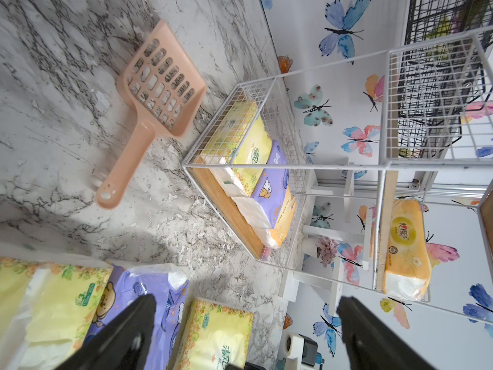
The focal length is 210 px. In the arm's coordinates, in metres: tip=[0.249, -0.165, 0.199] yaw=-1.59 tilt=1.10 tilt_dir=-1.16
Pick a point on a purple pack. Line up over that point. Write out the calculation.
Purple pack: pixel (134, 280)
Where the gripper would land: (66, 240)
Offset right in the picture ≈ 0.034 m
Offset up in the picture ≈ -0.039 m
Picture right, in the arm's axes = (cos(yaw), sin(yaw)) = (cos(-1.59), sin(-1.59)) = (-0.019, -1.000)
Picture up, in the arm's axes = (-sin(yaw), cos(yaw)) = (1.000, -0.019)
Move = offset right × picture right + offset up × picture up = 0.034 × (-0.019, -1.000) + (-0.039) × (1.000, -0.019) = (-0.040, -0.033) m
Target = tip + move = (0.249, -0.165) + (-0.040, -0.033) = (0.209, -0.198) m
Length of the move = √((-0.040)² + (-0.033)²) = 0.052 m
Lined up before the move (within 0.02 m)? 0.052 ≥ 0.02, so no
